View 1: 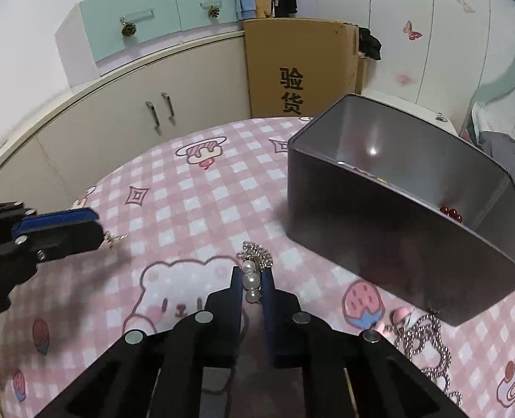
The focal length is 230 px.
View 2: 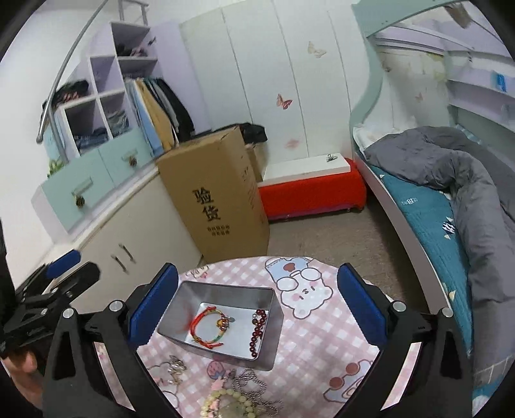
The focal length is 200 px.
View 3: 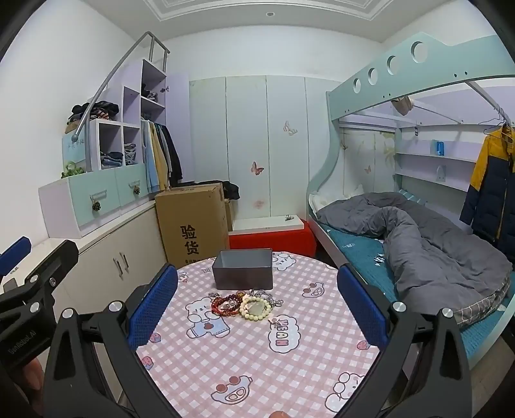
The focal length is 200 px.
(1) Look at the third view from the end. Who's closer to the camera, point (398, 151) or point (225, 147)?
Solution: Point (398, 151)
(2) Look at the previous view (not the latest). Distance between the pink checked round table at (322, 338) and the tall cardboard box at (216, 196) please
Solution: 94.1 centimetres
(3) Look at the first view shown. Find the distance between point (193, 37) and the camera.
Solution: 70.8 centimetres
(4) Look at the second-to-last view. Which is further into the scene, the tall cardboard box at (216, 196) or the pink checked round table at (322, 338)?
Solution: The tall cardboard box
